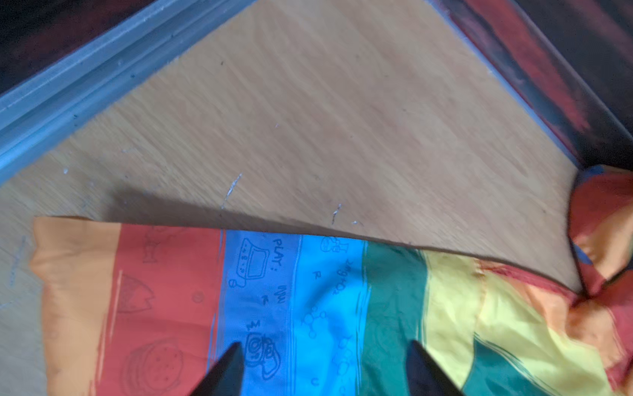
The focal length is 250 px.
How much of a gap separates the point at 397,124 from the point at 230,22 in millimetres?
179

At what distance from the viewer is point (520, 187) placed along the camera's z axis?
29.0 centimetres

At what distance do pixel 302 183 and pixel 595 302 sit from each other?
31.7cm

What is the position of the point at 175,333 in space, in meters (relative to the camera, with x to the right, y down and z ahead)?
(-0.090, 0.082, 0.158)

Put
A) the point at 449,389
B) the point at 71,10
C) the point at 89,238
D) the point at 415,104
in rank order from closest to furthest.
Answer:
the point at 449,389 < the point at 89,238 < the point at 71,10 < the point at 415,104

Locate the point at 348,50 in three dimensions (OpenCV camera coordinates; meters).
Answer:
(0.032, -0.139, 0.261)

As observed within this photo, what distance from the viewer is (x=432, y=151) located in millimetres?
263

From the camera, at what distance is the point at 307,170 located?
216mm

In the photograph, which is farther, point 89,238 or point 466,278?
point 466,278

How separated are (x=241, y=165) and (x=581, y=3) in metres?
0.33

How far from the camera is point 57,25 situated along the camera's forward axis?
0.19 metres

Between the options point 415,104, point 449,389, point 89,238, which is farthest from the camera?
point 415,104

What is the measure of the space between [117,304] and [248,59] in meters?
0.20

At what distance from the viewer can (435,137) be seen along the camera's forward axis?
10.59 inches

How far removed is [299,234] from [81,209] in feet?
0.48

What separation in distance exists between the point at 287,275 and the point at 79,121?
0.588 ft

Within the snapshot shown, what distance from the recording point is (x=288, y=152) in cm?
21.5

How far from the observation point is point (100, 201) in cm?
16.7

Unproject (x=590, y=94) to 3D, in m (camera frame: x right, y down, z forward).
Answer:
(0.288, -0.102, 0.273)

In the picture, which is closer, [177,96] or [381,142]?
[177,96]

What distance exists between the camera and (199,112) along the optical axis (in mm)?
201

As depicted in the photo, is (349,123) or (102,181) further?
(349,123)

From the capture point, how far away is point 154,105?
0.634ft
